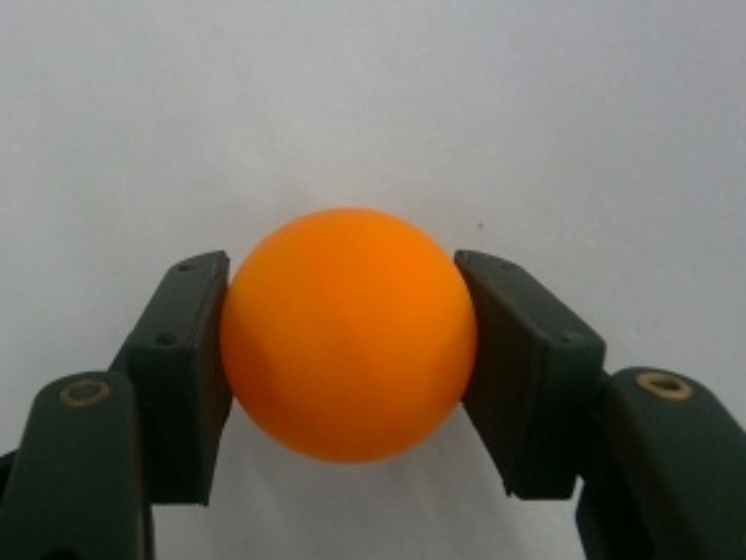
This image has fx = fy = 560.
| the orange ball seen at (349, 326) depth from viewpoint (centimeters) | 8.5 |
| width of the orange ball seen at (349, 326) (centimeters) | 4.1 |
